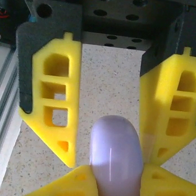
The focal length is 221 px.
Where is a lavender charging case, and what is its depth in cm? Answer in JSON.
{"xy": [114, 156], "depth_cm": 8.2}
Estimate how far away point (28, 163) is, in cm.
33.0
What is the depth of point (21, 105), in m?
0.095
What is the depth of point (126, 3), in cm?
9.9
